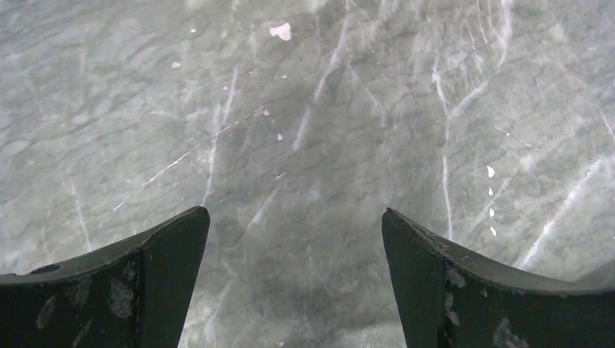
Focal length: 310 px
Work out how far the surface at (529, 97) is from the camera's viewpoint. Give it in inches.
6 inches.

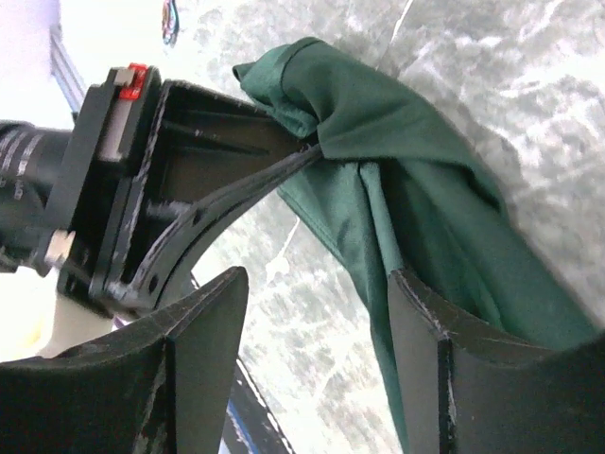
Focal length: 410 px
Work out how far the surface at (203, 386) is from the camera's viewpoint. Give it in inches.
4 inches.

